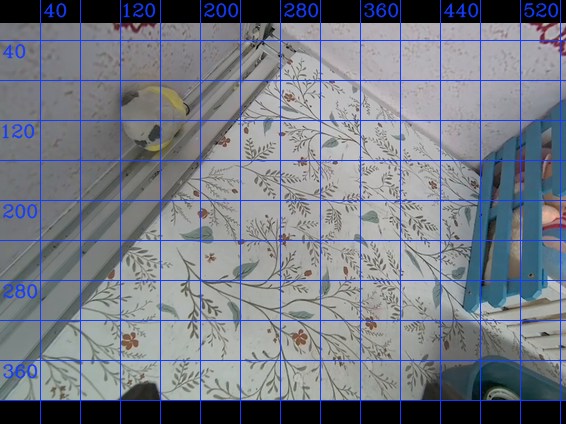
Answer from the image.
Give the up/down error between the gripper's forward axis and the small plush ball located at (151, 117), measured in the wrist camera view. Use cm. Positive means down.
-4.9

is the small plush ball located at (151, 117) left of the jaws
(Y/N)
Y.

